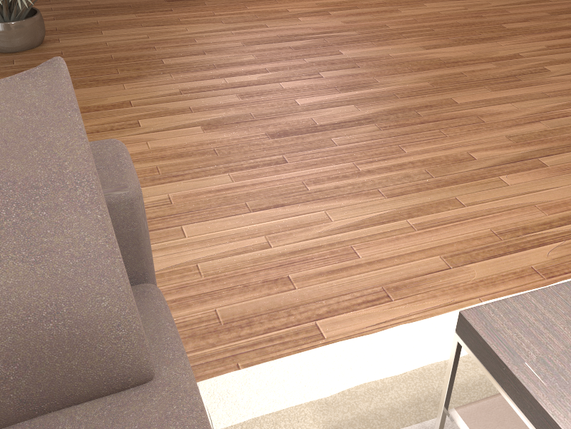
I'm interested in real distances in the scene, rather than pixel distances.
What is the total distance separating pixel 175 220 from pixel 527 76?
8.30 feet

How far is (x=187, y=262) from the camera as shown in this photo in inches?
90.7

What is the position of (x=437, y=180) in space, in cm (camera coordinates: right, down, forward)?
(68, -15, 280)

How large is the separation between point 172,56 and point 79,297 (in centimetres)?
334

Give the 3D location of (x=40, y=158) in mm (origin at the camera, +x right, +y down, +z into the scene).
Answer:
(-398, -91, 1055)

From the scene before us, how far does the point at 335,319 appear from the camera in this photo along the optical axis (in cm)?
205

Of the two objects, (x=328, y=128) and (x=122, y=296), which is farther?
(x=328, y=128)

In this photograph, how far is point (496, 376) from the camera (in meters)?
1.16

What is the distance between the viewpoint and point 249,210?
102 inches

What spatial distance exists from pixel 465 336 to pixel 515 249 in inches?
49.1

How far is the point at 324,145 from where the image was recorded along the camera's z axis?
3087mm

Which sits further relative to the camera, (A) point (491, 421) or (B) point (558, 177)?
(B) point (558, 177)

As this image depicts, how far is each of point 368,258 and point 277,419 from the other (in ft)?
2.64

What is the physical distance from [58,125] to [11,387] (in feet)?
1.43

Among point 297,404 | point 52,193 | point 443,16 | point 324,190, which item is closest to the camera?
point 52,193

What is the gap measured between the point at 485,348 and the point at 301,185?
5.43 feet

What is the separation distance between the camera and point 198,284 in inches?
86.5

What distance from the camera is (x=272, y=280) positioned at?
221 cm

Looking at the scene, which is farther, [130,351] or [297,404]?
[297,404]

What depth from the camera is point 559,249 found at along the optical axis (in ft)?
7.77

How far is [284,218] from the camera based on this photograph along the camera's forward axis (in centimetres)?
254

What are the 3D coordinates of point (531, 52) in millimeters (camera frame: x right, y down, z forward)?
(1681, -1106, 4278)

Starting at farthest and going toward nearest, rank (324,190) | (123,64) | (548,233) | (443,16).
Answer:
(443,16) > (123,64) > (324,190) > (548,233)
